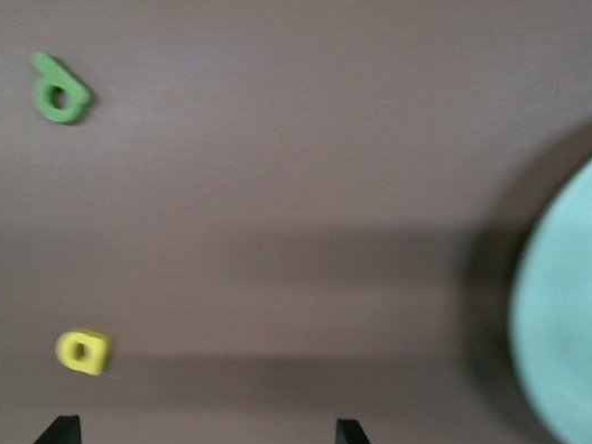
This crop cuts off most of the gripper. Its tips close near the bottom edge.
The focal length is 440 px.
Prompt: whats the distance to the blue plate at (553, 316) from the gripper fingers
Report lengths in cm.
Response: About 18.3 centimetres from the blue plate.

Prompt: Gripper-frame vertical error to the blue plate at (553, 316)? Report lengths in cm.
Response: You'd move 3.0 centimetres up.

